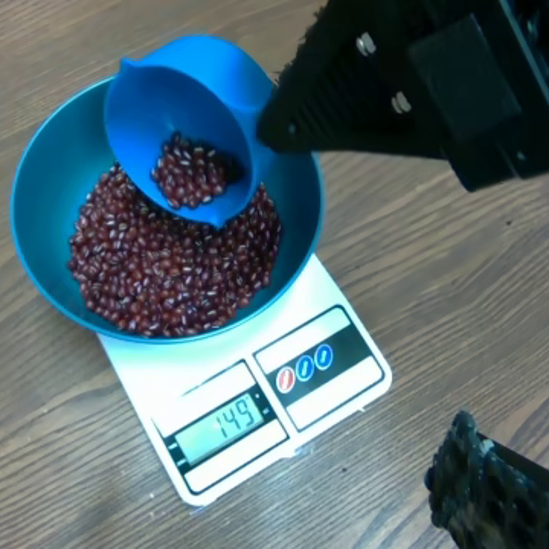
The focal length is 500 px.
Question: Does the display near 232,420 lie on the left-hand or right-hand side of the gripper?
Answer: right

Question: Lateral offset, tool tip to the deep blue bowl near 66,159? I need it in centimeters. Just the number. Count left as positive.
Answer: +8.7

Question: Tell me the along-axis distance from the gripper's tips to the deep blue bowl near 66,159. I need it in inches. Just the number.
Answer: 9.1

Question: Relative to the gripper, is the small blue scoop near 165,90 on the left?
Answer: Yep

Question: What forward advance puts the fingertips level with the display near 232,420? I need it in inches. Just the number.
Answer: 6.4

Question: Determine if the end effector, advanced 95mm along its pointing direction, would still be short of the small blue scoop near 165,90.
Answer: Yep

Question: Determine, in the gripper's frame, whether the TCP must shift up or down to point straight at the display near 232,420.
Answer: down

